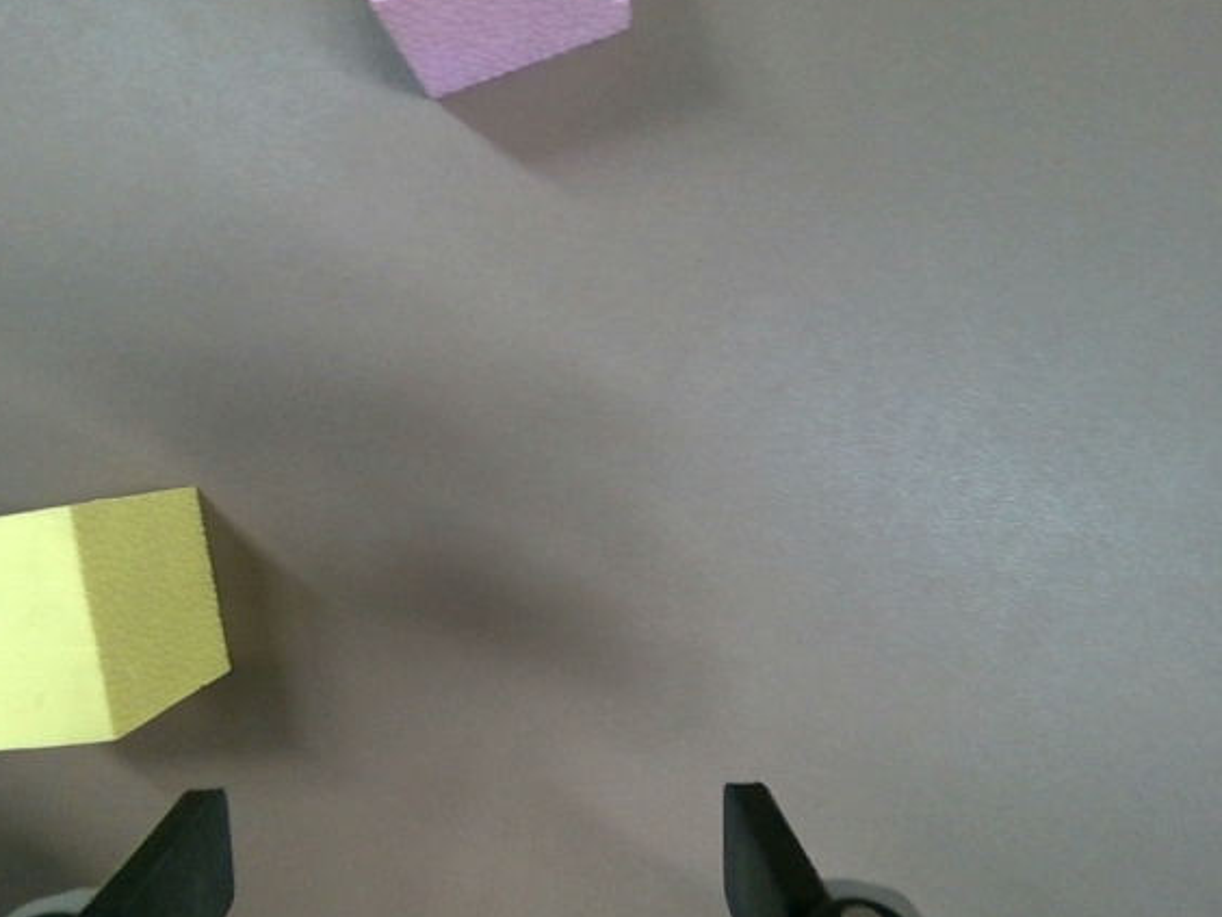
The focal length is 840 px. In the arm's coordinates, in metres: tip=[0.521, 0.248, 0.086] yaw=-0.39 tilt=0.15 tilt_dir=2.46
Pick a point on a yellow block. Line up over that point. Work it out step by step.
Yellow block: pixel (40, 629)
Going straight down, the gripper lands at: (537, 665)
Offset right in the picture ≈ -0.118 m
Offset up in the picture ≈ 0.024 m
Picture right, in the arm's axes = (cos(yaw), sin(yaw)) = (cos(-0.39), sin(-0.39)) = (0.925, -0.380)
Picture up, in the arm's axes = (-sin(yaw), cos(yaw)) = (0.380, 0.925)
Move = offset right × picture right + offset up × picture up = -0.118 × (0.925, -0.380) + 0.024 × (0.380, 0.925) = (-0.100, 0.067) m
New position = tip + move = (0.521, 0.248) + (-0.100, 0.067) = (0.421, 0.315) m
Distance to move = √((-0.100)² + 0.067²) = 0.120 m
Lined up already (within 0.02 m)? 0.120 ≥ 0.02, so no
